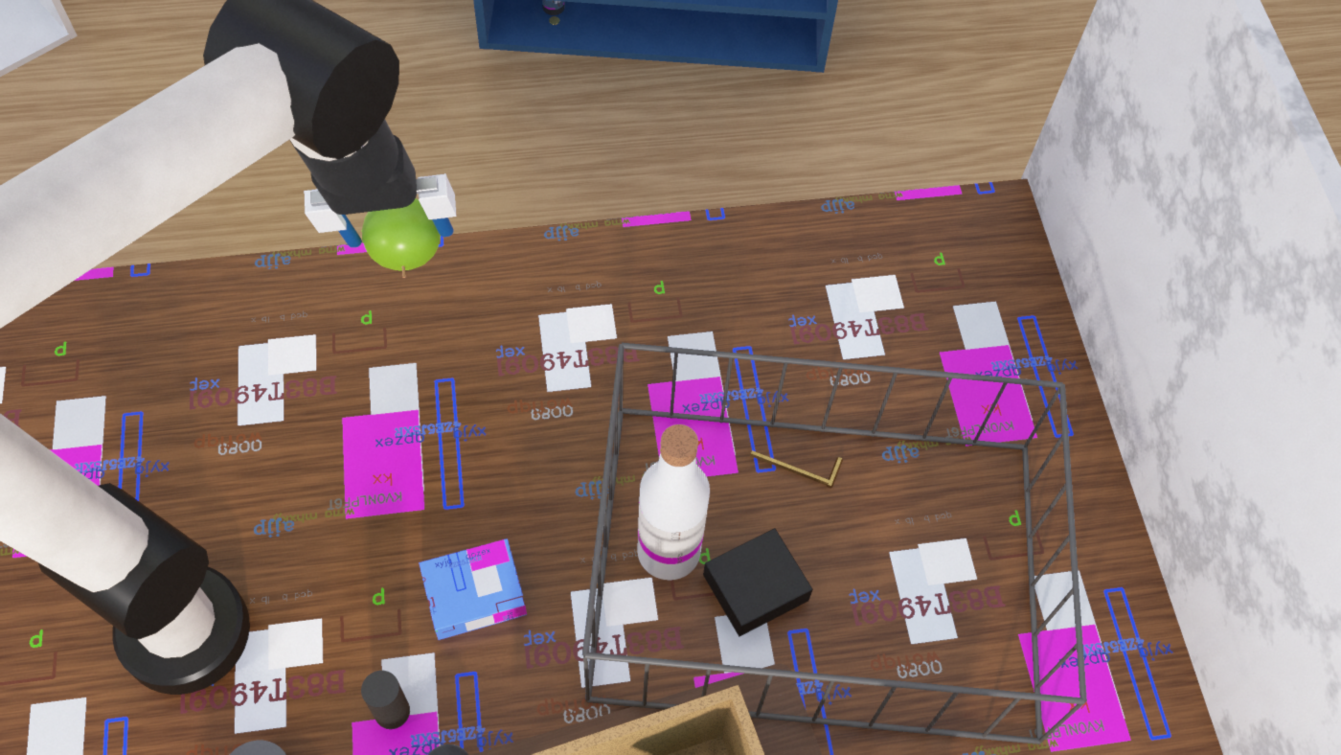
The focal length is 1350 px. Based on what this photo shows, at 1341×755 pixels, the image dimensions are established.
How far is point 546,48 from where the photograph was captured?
257.6cm

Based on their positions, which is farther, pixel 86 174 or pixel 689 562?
pixel 689 562

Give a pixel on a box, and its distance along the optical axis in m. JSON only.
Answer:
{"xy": [757, 582], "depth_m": 1.231}

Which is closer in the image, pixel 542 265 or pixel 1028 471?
pixel 1028 471

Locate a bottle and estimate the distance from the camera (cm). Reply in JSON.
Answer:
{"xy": [672, 507], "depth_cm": 113.1}

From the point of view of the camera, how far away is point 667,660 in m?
1.088

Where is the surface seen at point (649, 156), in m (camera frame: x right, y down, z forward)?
(-0.038, -0.405, 2.475)

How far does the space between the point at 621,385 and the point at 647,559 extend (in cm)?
17.0

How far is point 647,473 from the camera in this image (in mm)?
1151

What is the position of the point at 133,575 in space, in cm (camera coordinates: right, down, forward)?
(-40.3, 14.9, 101.4)

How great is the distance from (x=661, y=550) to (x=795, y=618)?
0.149 m

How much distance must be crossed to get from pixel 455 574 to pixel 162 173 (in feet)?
1.750

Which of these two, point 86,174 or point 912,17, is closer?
point 86,174

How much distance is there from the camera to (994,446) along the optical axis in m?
1.340

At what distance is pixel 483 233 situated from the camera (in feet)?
4.748

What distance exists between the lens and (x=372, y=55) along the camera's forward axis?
2.869 feet

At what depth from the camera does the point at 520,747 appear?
1.182 meters

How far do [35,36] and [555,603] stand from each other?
1894mm

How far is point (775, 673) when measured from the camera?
1.086 m
